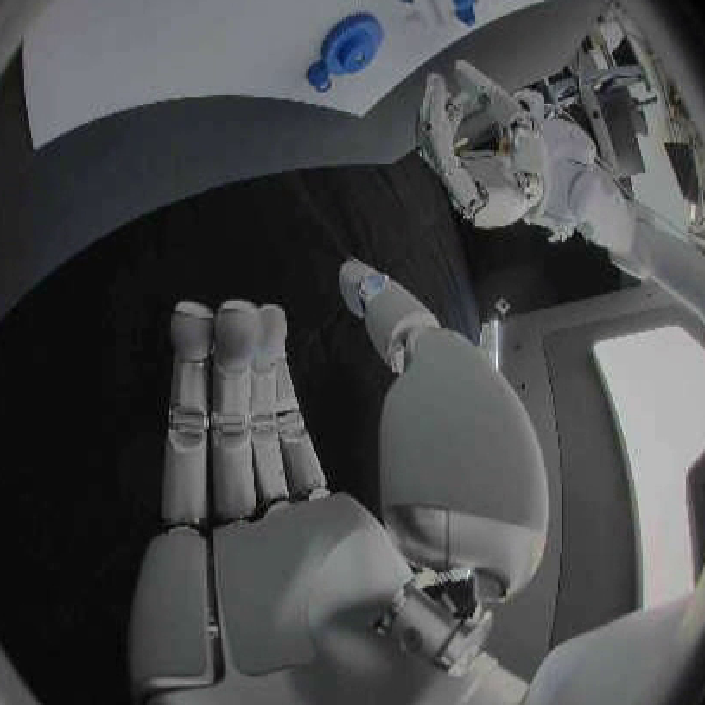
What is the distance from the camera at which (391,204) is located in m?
1.304

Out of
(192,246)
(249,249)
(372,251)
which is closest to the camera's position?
(192,246)

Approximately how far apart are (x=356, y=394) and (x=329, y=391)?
0.127 metres

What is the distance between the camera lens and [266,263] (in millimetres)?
655

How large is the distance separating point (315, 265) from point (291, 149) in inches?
19.69

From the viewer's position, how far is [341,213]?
3.144ft

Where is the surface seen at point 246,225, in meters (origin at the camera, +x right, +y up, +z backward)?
(-0.314, 0.311, -0.617)

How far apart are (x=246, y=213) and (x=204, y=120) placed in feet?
1.790

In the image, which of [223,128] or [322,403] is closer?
[223,128]

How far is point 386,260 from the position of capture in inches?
45.05

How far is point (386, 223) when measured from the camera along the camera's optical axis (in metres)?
1.217

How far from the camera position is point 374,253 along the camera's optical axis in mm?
1094

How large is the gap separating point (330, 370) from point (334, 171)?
0.744 metres

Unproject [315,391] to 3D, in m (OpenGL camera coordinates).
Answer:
(-0.115, -0.097, -0.711)

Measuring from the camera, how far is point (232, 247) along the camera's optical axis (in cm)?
57.9

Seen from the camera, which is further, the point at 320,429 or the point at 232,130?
the point at 320,429

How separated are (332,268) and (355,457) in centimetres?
55.9

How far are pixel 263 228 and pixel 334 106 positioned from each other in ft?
1.605

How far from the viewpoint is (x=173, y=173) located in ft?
0.558

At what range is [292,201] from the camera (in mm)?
763

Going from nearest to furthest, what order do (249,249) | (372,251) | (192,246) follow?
(192,246)
(249,249)
(372,251)

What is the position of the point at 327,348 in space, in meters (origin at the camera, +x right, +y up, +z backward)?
(-0.084, 0.012, -0.777)
